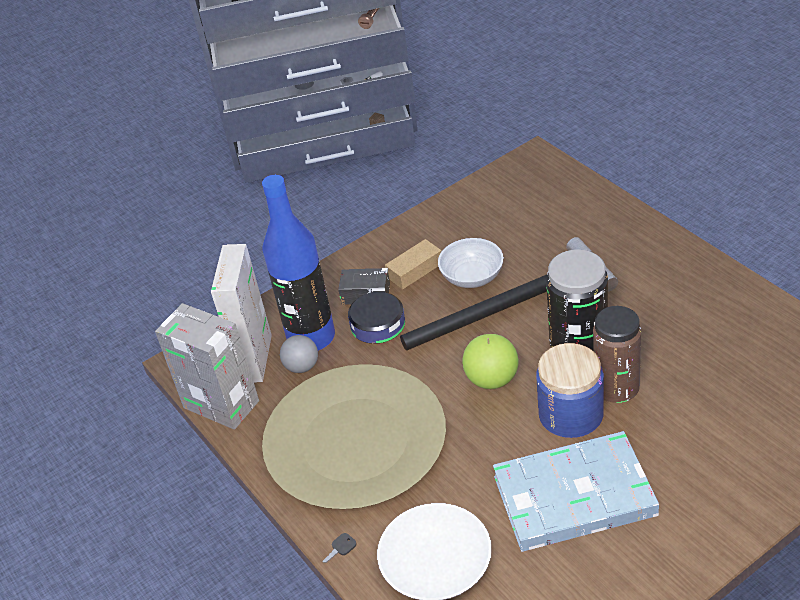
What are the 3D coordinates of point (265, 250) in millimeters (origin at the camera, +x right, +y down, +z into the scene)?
(-191, -70, 1691)

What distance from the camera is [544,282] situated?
5.970ft

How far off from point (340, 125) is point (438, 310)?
165.8 cm

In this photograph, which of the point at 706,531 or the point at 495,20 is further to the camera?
the point at 495,20

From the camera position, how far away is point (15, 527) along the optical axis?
2.517 meters

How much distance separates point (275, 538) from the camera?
2.416 metres

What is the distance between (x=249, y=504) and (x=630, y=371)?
1123mm

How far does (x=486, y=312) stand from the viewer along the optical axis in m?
1.797

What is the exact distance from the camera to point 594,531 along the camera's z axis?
151.2 centimetres

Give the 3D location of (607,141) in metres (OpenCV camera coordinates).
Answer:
(0.563, -0.430, 3.223)

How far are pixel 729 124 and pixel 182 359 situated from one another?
204.1 centimetres

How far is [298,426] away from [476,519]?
0.319m

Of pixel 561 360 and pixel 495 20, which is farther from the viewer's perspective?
pixel 495 20

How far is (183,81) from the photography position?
369.9cm

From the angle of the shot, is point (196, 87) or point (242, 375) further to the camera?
point (196, 87)

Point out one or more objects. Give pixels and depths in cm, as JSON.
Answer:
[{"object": "box", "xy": [362, 283], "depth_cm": 185.1}]

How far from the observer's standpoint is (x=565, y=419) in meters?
1.595

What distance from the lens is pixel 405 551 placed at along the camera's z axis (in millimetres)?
1519
